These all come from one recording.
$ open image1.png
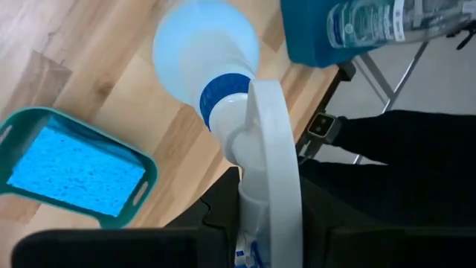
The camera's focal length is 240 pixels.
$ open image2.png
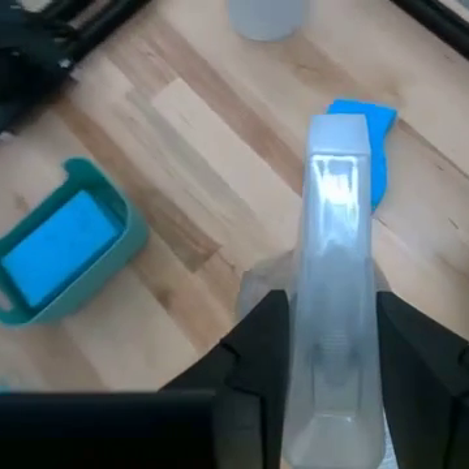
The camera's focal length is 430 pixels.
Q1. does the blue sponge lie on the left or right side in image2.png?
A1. Left

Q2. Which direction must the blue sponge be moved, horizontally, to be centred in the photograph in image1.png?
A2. Right

